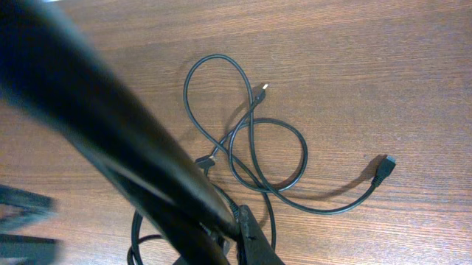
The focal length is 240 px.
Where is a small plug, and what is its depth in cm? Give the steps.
Position in the image: (387, 165)
Endpoints: (375, 186), (392, 156)
Apparent span = √((392 - 375)² + (186 - 156)²) = 34 px
True span ≈ 4.4 cm
Distance from the camera = focal length × true span / apparent span = 240 × 4.4 / 34 = 31.1 cm
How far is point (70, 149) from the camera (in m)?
0.432
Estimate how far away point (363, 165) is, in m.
0.310
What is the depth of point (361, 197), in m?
0.299
